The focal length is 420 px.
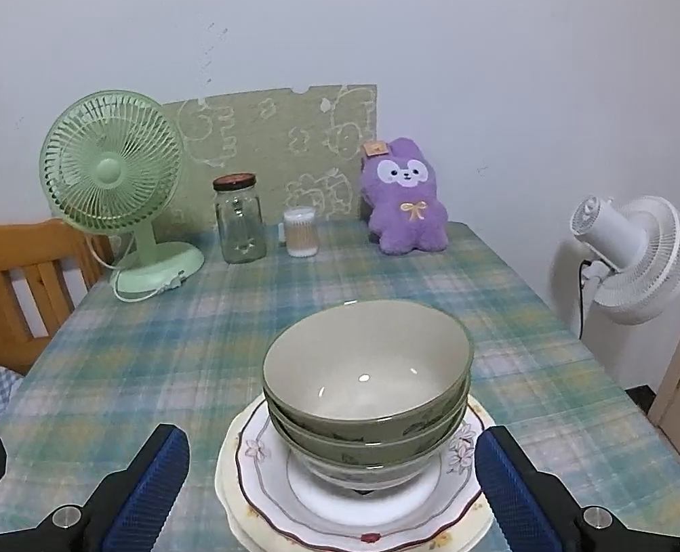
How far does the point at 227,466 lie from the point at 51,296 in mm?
774

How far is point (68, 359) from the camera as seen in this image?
459 millimetres

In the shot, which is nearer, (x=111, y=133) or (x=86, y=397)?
(x=86, y=397)

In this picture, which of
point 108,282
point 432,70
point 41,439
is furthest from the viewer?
point 432,70

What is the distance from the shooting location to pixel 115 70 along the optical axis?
638 millimetres

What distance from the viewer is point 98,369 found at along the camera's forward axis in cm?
43.9

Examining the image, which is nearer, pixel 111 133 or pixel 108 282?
pixel 111 133

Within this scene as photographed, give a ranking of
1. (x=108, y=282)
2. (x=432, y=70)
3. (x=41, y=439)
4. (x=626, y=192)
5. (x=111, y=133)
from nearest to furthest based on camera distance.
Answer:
(x=41, y=439) < (x=111, y=133) < (x=108, y=282) < (x=432, y=70) < (x=626, y=192)

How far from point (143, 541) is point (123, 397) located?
1.237 ft

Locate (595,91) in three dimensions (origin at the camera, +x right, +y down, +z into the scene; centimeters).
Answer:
(57.0, -43.1, 74.6)

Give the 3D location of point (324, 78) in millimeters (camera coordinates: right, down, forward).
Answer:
(-27, -363, 707)

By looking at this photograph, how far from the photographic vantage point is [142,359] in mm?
456

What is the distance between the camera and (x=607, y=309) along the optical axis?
74.0 cm

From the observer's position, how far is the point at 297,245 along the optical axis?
0.698 m

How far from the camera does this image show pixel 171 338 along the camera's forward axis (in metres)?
0.499

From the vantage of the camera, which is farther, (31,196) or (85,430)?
(31,196)

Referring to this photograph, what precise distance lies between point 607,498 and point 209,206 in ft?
2.553

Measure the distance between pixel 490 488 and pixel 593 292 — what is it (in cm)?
84.2

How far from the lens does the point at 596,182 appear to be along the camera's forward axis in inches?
33.20

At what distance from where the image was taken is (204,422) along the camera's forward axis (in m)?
0.364

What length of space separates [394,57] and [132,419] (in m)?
0.715

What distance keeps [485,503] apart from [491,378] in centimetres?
20.0

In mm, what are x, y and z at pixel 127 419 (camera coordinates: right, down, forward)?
(-215, 141, 364)
